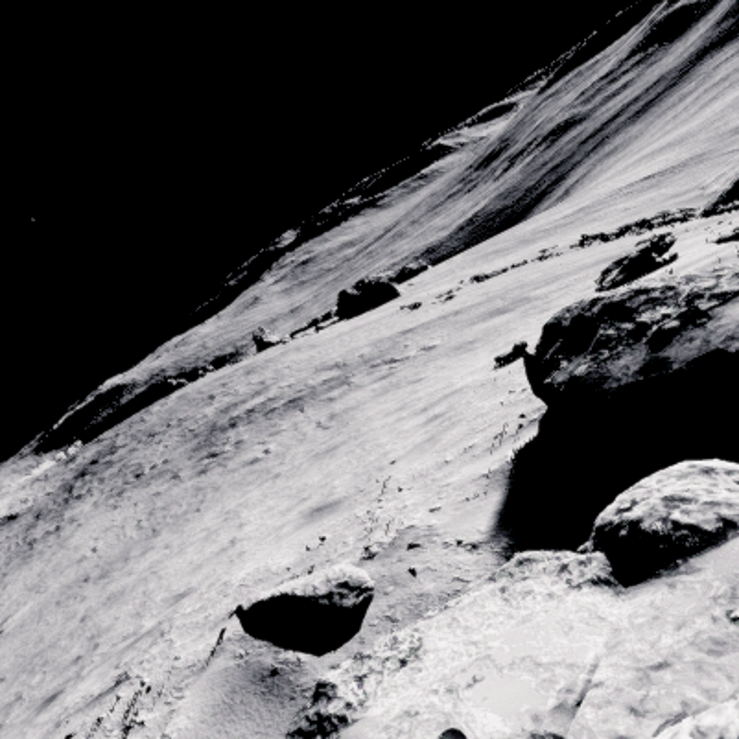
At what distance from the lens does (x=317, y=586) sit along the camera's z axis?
8.25ft

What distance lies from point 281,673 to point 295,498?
6045 mm

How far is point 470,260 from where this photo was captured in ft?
180

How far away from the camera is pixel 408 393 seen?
12917 millimetres

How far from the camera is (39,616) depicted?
47.0 feet

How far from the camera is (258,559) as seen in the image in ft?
21.2

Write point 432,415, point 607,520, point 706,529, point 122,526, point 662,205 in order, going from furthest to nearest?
point 662,205 → point 122,526 → point 432,415 → point 607,520 → point 706,529

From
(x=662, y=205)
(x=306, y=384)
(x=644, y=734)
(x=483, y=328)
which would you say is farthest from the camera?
(x=662, y=205)

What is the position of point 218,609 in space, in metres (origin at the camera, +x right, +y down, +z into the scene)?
(-1.29, 2.01, 4.96)

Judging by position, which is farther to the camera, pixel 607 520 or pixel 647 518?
pixel 607 520

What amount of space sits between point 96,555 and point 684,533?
61.7 feet

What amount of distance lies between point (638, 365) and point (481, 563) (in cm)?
122

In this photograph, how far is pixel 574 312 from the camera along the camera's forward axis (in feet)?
12.8

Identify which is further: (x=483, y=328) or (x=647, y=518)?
(x=483, y=328)

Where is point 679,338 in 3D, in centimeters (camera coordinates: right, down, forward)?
(138, -15, 280)

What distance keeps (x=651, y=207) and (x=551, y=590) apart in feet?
139

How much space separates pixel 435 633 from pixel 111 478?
117 ft

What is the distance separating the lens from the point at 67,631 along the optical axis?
10.9 metres

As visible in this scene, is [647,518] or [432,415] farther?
[432,415]

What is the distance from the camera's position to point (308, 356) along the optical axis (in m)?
31.9

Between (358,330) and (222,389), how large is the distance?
37.9ft

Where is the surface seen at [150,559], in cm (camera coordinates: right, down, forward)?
(-476, 407, 1249)

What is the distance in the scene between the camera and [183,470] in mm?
21926
